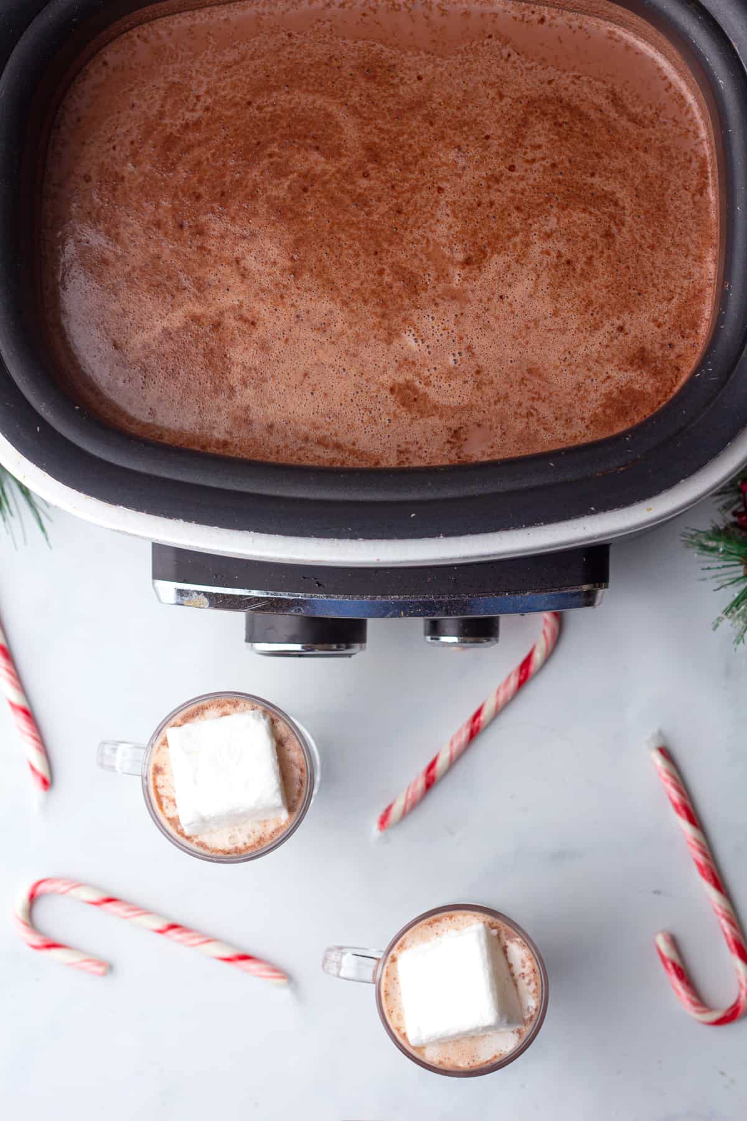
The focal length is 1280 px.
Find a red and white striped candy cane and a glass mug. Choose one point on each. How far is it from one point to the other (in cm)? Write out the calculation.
Red and white striped candy cane: at (133, 917), depth ≈ 62.2 cm
Glass mug: at (378, 971), depth ≈ 59.5 cm
Gap in the image plane ≈ 12.0 cm
Depth gap = 62.2 − 59.5 = 2.7 cm
Total distance = √(gap in the image plane² + depth gap²) = √(12.0² + 2.7²) = 12.3 cm
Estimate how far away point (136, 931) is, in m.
0.628
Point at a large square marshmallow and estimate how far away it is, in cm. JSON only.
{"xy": [457, 988], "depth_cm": 56.4}
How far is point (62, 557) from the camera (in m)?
0.640
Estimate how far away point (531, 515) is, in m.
0.463
